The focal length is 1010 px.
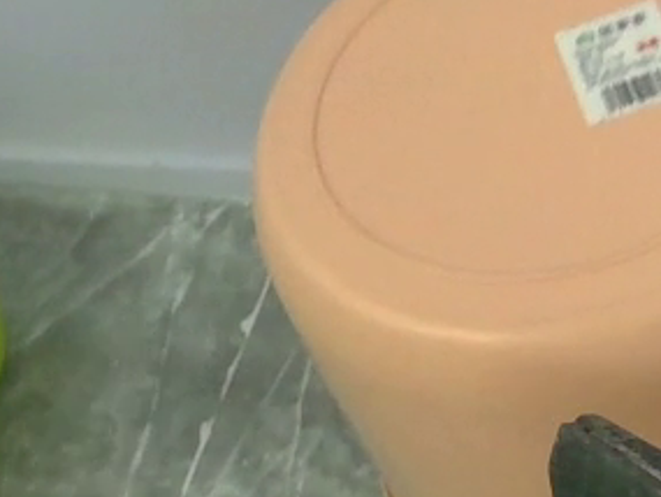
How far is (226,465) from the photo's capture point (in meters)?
0.57

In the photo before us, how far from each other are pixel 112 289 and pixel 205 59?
17.0 cm

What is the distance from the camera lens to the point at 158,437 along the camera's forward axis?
0.59m

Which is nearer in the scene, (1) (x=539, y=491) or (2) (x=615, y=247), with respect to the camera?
(2) (x=615, y=247)

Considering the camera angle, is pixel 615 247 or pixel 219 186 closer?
pixel 615 247

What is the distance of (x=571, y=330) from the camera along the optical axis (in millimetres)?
273

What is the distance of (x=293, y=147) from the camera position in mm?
340

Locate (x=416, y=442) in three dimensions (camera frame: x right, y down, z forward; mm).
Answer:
(28, 65, 332)

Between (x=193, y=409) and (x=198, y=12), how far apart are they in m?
0.23

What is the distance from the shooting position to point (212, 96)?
648 mm

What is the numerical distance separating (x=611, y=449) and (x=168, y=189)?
610 millimetres

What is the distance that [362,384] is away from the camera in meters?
0.32

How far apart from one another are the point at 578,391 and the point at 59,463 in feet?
1.36

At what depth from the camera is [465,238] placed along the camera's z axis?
0.30 m

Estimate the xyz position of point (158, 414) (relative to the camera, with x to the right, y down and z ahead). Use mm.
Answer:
(-105, 101, 604)

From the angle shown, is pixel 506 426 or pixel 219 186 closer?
pixel 506 426

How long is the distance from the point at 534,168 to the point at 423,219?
0.119ft

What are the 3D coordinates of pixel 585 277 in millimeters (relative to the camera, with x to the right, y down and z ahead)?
(69, 8, 278)

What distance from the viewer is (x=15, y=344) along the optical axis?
67.7cm

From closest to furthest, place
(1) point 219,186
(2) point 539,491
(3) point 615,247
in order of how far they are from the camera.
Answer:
(3) point 615,247 → (2) point 539,491 → (1) point 219,186

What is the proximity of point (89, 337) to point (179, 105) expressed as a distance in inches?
6.46

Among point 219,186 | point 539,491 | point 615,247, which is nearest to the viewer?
point 615,247

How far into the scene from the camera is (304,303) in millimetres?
320
